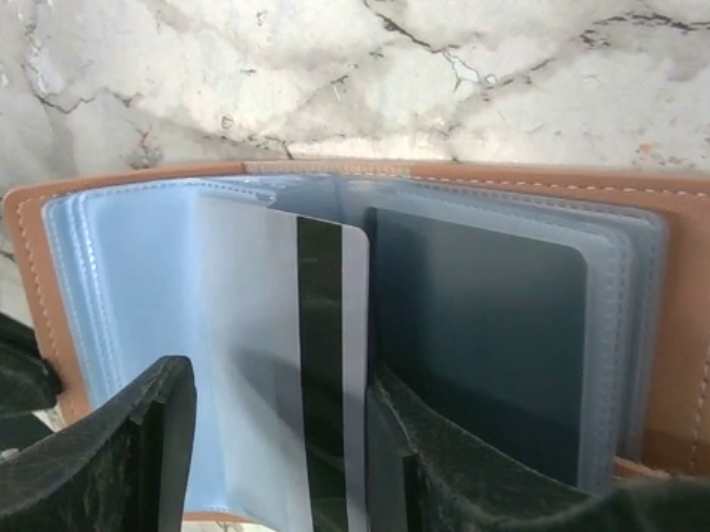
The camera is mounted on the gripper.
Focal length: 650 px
What distance is the pale silver card from the camera at? -> The pale silver card sits about 5.6 inches away.
Give the depth of the spot at (343, 325) relative to the camera. -> Close to 5.1 inches.
Point to the white marble table. -> (556, 48)
how far is it the spot at (444, 30) to the spot at (326, 75) -> About 1.1 inches apart.
